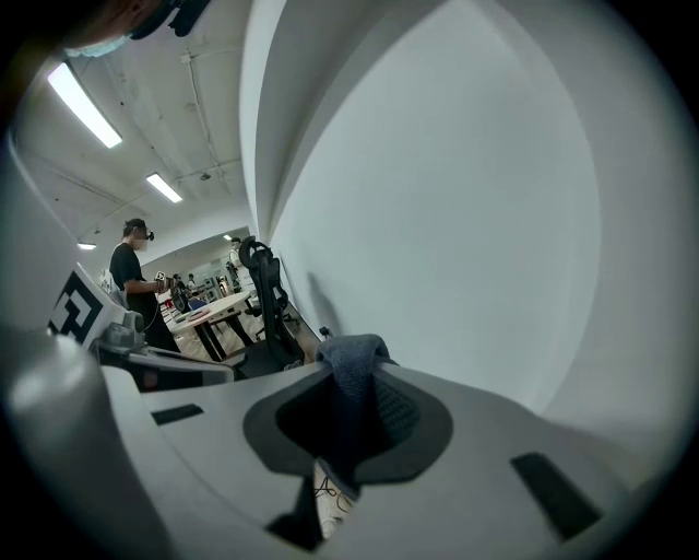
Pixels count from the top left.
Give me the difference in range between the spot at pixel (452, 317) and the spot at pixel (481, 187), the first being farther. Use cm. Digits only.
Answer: 10.8
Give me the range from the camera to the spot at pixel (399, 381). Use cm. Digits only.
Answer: 7.2
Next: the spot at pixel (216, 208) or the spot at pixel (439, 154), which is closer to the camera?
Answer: spot at pixel (439, 154)
